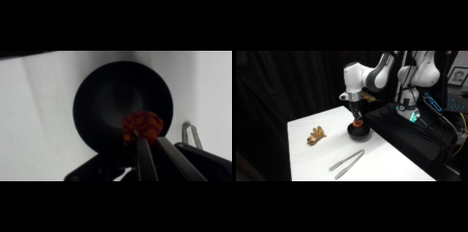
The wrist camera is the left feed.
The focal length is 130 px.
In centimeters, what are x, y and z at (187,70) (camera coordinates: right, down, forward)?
(15.4, -10.1, 26.9)

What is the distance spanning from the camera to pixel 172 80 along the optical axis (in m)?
0.272

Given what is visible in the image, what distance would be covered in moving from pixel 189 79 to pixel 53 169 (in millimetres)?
378

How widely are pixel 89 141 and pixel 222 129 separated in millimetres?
315

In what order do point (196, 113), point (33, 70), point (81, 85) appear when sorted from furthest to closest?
point (196, 113) > point (33, 70) > point (81, 85)

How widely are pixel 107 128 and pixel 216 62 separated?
0.275 m

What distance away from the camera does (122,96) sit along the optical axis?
27.1cm

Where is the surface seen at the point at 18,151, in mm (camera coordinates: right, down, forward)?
(-227, 79, 288)

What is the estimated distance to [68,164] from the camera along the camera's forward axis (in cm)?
30.2

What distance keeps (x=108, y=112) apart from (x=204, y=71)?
22.7cm

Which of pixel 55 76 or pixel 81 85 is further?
pixel 55 76

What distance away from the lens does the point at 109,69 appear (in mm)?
226

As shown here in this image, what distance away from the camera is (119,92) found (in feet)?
0.881

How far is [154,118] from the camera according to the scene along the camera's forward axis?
0.132 metres

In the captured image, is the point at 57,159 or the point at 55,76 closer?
the point at 55,76

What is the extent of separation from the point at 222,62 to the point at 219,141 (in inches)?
7.30

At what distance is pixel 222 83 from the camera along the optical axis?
279 mm

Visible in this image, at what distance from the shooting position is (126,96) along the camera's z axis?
271 mm

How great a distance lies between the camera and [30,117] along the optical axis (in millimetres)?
273

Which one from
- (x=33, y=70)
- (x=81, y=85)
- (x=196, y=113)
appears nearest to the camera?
(x=81, y=85)

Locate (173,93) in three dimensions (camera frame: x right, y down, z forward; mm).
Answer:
(127, -53, 278)

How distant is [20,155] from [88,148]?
159mm
